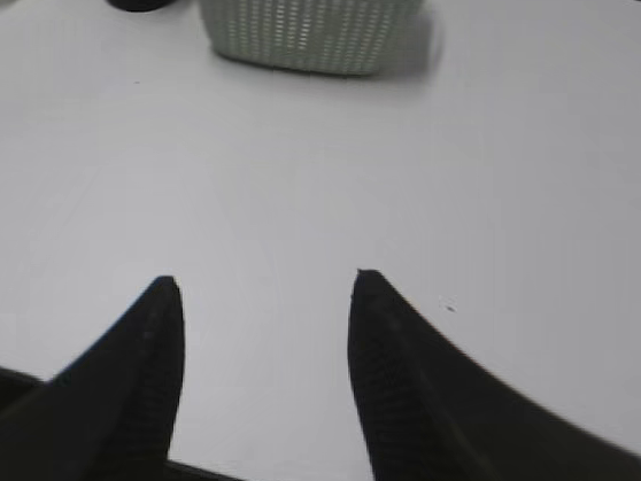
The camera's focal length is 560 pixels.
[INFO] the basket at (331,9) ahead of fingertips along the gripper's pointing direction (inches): 15
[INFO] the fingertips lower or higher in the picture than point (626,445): higher
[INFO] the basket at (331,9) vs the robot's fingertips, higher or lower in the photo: higher
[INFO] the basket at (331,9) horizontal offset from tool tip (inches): right 2
